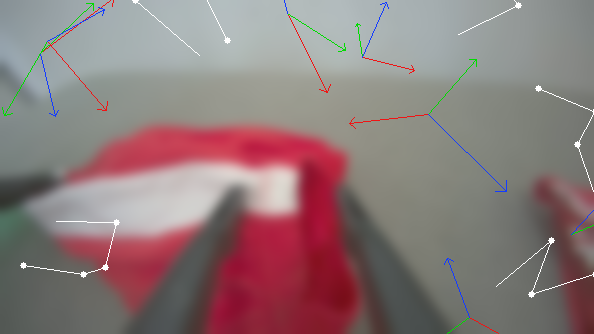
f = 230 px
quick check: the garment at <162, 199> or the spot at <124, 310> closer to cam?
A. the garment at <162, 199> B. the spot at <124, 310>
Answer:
A
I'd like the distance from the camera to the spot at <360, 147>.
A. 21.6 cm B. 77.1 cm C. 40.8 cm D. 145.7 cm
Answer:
A
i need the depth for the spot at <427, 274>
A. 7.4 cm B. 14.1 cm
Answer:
B
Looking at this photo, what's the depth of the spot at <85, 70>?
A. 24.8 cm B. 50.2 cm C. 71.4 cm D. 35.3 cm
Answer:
C
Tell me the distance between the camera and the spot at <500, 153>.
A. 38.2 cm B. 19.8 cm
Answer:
B
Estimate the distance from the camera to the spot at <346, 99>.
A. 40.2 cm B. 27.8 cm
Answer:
B
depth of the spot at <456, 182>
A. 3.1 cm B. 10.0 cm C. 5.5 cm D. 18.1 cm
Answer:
D
